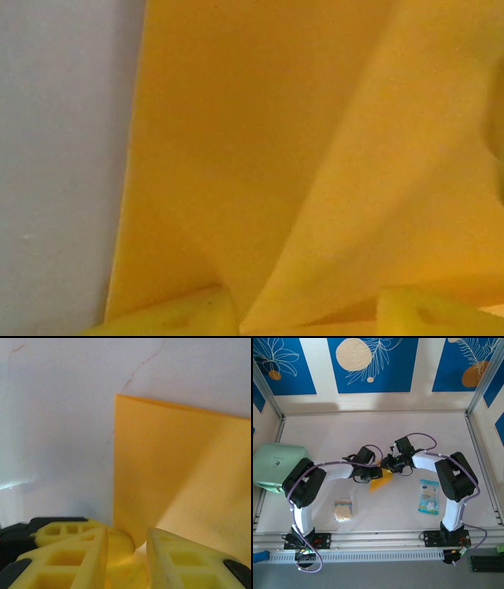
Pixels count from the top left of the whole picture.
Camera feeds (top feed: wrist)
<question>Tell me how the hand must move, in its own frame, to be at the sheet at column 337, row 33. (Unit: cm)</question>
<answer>right by 0.5 cm, up by 3.9 cm, forward by 2.0 cm</answer>
